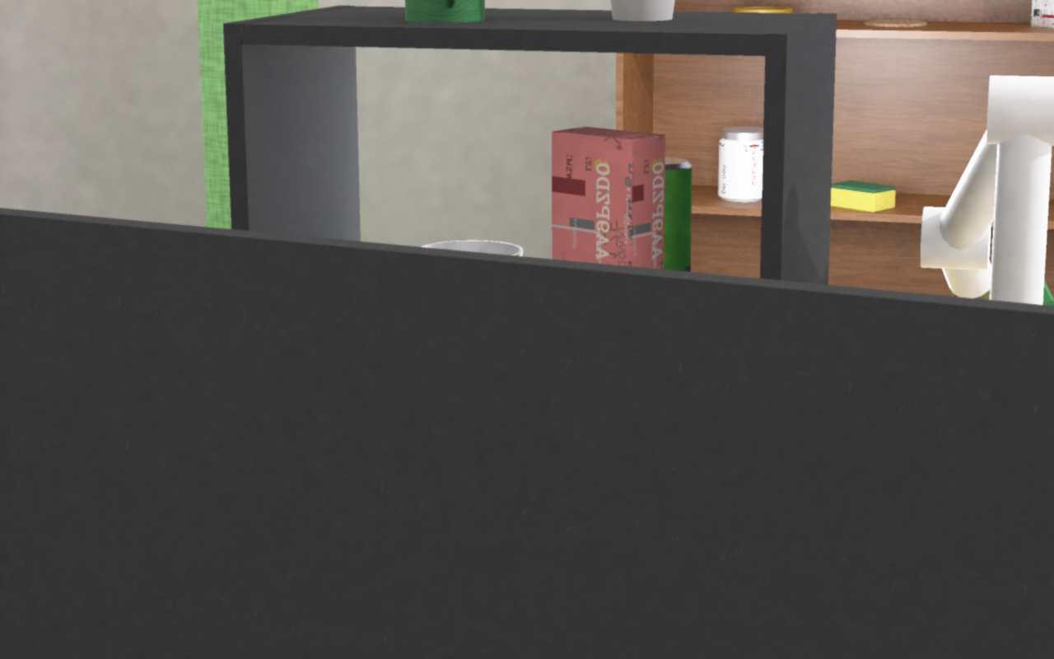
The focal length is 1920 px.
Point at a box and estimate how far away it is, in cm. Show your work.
Location: (608, 197)
Edge pixels: (552, 197), (664, 198)
Size in the image = √((664 - 552)² + (198 - 197)²) = 112 px
True size ≈ 10.1 cm
Distance from the camera = focal length × true size / size in the image = 1920 × 10.1 / 112 = 173.1 cm
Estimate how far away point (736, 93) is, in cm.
321.2
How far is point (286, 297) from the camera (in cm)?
121.1
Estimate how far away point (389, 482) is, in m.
1.20
